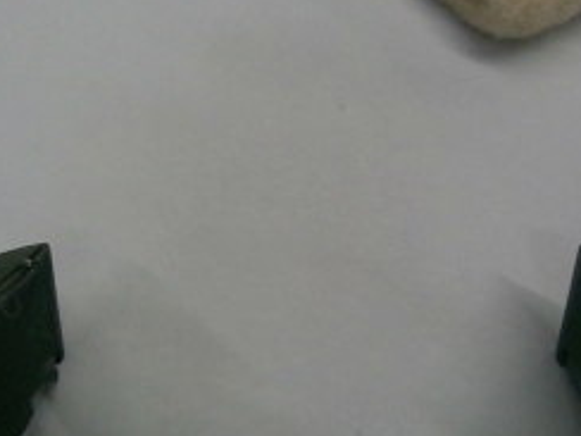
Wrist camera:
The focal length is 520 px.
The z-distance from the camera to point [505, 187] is 5 inches.
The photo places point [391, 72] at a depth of 5 inches.
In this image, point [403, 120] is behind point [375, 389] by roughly 1 inch.
